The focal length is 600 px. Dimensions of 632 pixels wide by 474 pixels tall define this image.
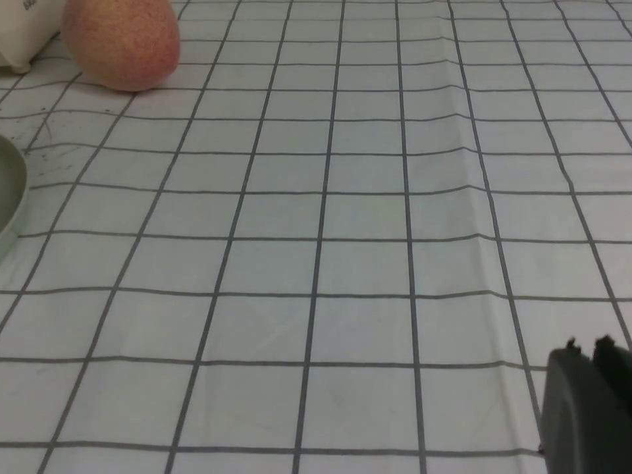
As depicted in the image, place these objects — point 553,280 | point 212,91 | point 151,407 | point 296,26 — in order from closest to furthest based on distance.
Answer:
point 151,407 < point 553,280 < point 212,91 < point 296,26

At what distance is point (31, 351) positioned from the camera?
278mm

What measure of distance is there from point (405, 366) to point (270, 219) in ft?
0.392

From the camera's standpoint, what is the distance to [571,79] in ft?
1.370

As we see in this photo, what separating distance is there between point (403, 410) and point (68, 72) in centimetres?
37.6

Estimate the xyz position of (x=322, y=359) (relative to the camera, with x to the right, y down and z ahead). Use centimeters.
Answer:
(0.3, 5.4, 26.1)

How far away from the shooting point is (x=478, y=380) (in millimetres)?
246

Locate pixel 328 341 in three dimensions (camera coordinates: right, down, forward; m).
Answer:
(0.006, 0.047, 0.268)

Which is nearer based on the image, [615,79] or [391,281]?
[391,281]

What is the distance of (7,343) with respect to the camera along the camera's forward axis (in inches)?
11.10

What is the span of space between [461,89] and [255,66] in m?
0.157

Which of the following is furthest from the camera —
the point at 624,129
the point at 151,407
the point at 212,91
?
the point at 212,91

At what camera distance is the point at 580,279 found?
28.2cm

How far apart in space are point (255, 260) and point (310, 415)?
0.095m

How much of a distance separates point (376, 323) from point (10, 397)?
159 mm

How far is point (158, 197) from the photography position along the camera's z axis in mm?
354

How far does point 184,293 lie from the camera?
11.67 inches

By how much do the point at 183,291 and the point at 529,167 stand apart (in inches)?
8.22

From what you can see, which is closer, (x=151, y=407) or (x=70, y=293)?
(x=151, y=407)

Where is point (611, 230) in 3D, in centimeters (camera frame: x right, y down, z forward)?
(15.4, -0.3, 30.4)

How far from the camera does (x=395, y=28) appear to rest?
1.624ft

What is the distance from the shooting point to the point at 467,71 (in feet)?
1.427

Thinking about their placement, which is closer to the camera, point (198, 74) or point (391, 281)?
point (391, 281)
